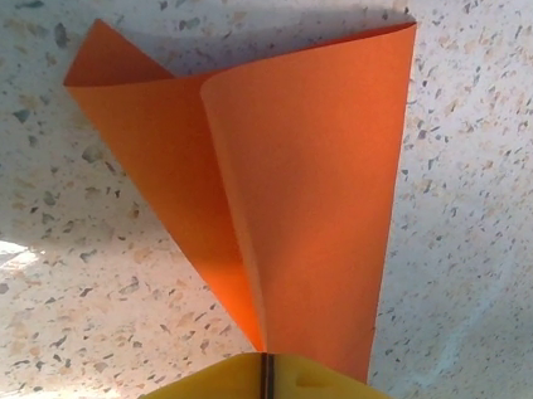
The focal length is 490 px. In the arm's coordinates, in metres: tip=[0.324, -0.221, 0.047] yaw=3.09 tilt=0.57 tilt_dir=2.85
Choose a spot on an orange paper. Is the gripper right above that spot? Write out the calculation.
Orange paper: pixel (263, 161)
Spot straight below the gripper: (193, 273)
Error right in the picture: about 0.018 m
Error up in the picture: about 0.028 m
Picture right, in the arm's axes = (cos(yaw), sin(yaw)) = (cos(3.09), sin(3.09)) = (-0.999, 0.052)
Picture up, in the arm's axes = (-sin(yaw), cos(yaw)) = (-0.052, -0.999)
Move = error right * picture right + error up * picture up = 0.018 * (-0.999, 0.052) + 0.028 * (-0.052, -0.999) = (-0.019, -0.027) m
Goal = tip + move = (0.324, -0.221) + (-0.019, -0.027) = (0.305, -0.248) m
Distance to move = sqrt((-0.019)^2 + (-0.027)^2) = 0.033 m
Lined up (within 0.02 m)? 0.033 >= 0.02, so no
